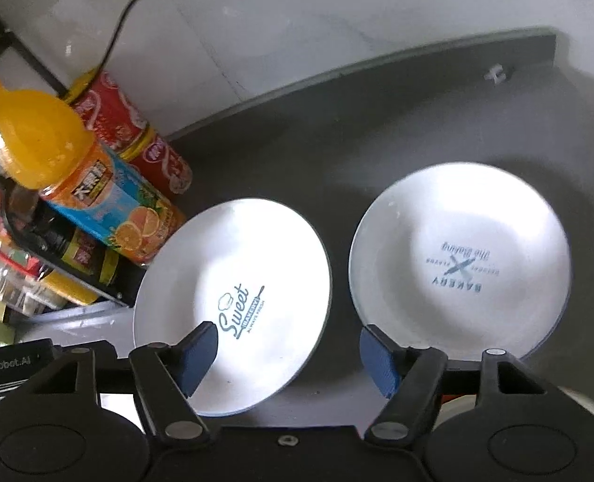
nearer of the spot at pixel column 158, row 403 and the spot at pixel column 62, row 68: The spot at pixel column 158, row 403.
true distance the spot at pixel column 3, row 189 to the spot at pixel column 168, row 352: 286 millimetres.
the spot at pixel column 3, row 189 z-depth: 236 millimetres.
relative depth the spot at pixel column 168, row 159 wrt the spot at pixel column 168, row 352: 298 millimetres.
